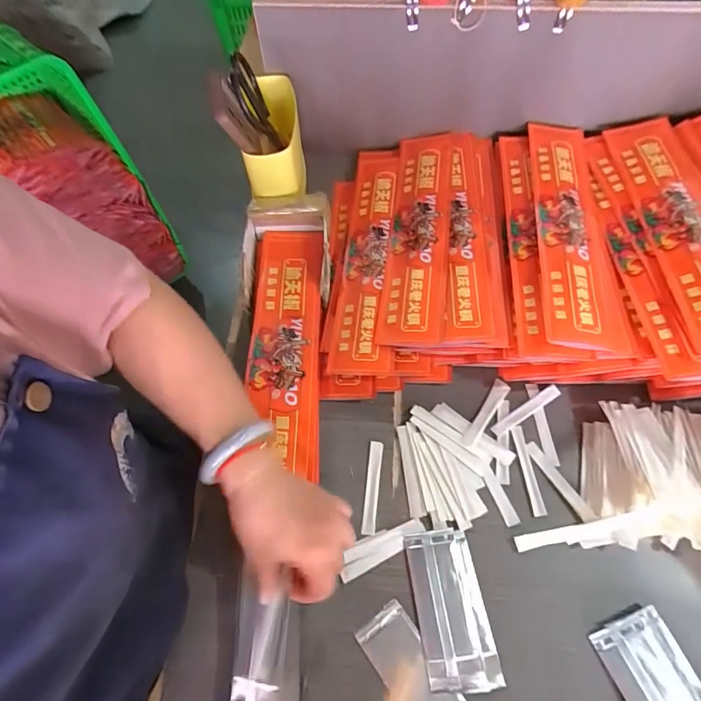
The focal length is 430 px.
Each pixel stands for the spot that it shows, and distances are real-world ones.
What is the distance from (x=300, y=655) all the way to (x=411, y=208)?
1.636ft

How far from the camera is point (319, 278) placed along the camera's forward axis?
0.52m

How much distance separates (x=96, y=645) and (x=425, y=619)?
26.5 centimetres

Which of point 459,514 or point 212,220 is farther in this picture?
point 212,220

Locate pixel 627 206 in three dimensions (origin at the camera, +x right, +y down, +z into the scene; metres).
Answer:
(0.330, -0.172, 0.507)

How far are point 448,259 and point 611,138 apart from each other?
0.29 metres

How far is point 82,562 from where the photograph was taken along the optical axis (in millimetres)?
239

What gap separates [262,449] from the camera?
0.34 metres

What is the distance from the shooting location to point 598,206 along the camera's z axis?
1.718ft

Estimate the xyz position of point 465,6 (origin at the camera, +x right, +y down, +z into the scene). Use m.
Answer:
(0.128, -0.381, 0.472)

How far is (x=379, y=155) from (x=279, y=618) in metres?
0.59

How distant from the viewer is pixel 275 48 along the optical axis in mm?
586

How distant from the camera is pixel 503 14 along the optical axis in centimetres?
47.1

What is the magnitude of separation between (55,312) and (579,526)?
1.533ft

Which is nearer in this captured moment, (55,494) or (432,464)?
(55,494)

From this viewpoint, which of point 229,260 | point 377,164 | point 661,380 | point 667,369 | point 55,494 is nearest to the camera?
point 55,494

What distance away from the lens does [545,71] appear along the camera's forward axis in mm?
523

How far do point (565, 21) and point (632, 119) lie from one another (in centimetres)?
17.7

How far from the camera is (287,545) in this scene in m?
0.32

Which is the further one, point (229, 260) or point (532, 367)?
point (229, 260)

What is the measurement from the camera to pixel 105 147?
3.334 ft

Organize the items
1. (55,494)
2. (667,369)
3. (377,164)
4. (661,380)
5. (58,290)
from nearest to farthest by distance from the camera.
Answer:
1. (55,494)
2. (58,290)
3. (667,369)
4. (661,380)
5. (377,164)

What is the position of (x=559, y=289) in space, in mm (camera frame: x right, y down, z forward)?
(224, -65, 455)
